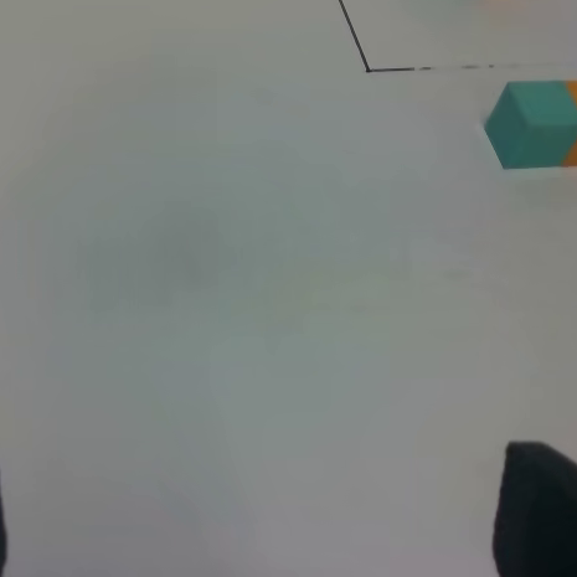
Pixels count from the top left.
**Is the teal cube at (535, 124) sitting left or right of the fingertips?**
right

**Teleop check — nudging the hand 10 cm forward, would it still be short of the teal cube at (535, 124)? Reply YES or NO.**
YES

